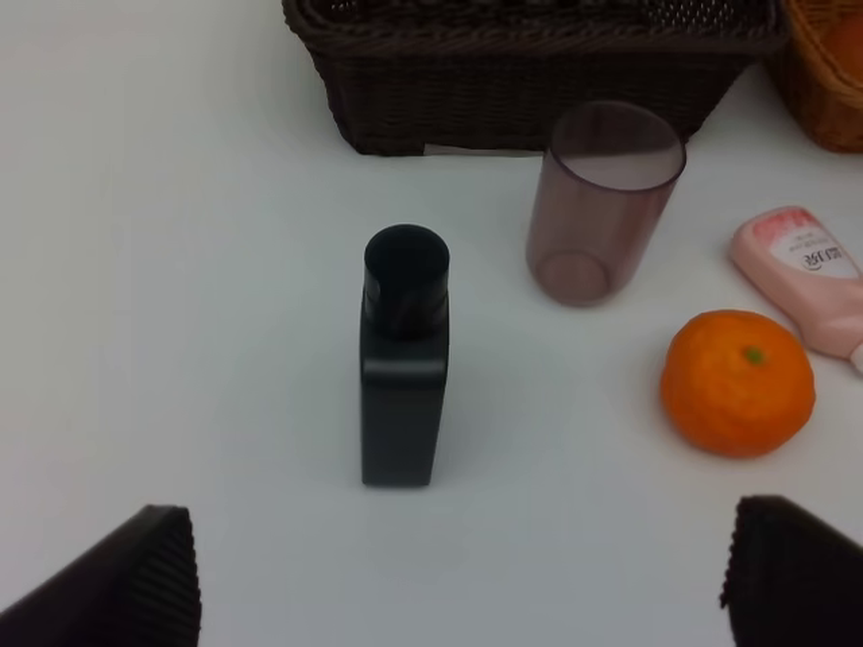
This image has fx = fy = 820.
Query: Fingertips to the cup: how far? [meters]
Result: 0.288 metres.
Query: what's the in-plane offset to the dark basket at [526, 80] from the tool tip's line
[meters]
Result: Right by 0.050 metres, up by 0.021 metres.
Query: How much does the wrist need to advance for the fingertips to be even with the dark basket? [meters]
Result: 0.392 metres.
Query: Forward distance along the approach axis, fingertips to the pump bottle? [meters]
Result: 0.167 metres.
